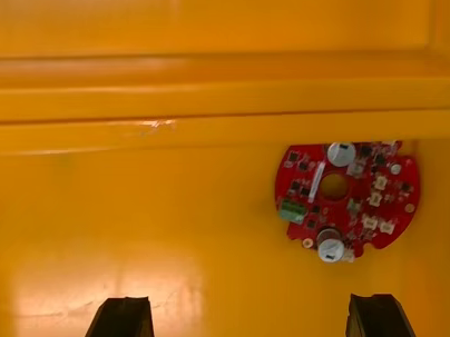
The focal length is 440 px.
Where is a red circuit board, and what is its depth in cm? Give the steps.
Pixel: (380, 192)
Endpoints: (275, 202), (419, 198)
Apparent span = sqrt((419 - 275)^2 + (202 - 198)^2) = 144 px
Physical span ≈ 9.1 cm
Depth = focal length * physical span / apparent span = 440 * 9.1 / 144 = 27.8 cm
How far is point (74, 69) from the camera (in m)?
0.234
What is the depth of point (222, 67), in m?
0.234
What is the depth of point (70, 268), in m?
0.287
